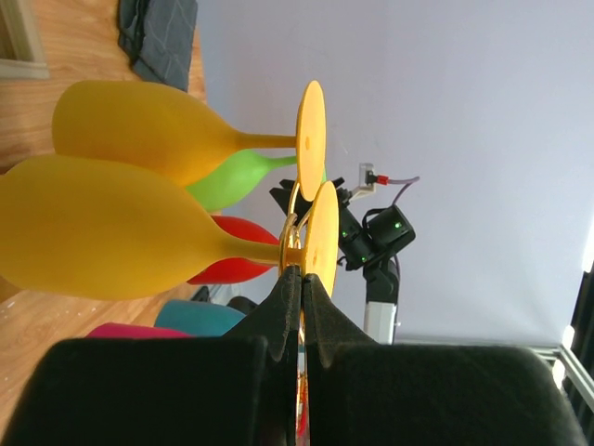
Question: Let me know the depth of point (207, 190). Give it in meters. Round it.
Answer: 0.35 m

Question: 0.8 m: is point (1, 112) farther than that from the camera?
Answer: No

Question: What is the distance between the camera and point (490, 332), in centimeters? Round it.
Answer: 100 cm

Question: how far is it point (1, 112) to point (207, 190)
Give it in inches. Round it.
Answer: 9 in

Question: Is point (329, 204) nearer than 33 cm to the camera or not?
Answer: Yes

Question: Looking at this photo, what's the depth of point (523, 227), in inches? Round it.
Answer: 35 in

